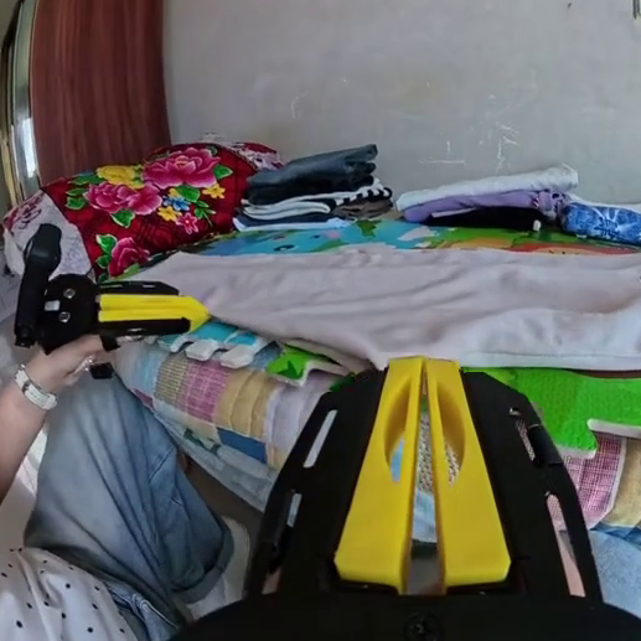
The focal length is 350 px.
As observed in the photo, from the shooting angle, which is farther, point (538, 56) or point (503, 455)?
point (538, 56)

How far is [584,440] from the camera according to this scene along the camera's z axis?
164 mm

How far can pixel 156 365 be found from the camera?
461 millimetres

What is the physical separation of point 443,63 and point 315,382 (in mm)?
1131

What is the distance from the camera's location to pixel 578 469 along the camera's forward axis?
6.91 inches

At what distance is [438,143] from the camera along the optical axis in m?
1.041

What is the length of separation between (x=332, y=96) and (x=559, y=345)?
4.213ft

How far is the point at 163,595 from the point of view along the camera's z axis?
0.365 metres

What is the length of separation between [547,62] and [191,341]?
1154mm

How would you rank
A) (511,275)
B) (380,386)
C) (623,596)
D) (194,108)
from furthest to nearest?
(194,108)
(511,275)
(623,596)
(380,386)

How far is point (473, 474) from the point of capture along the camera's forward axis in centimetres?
6.7

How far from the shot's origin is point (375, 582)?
5.3cm

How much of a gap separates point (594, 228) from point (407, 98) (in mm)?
764

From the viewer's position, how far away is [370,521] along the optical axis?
0.063 metres

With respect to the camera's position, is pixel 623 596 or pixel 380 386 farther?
pixel 623 596

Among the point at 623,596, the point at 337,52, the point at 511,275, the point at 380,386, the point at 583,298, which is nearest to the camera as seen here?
the point at 380,386

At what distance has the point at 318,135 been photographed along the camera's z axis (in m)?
1.274

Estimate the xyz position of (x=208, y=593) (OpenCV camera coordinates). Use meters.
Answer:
(-0.265, 0.523, 0.570)

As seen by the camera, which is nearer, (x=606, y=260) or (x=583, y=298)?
(x=583, y=298)

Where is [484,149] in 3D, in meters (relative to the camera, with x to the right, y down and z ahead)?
(0.482, -0.564, 0.966)

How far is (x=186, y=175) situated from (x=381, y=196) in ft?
2.131

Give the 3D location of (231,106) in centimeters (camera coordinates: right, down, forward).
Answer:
(-44.6, -94.2, 143.2)

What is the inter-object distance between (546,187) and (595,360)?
2.157ft
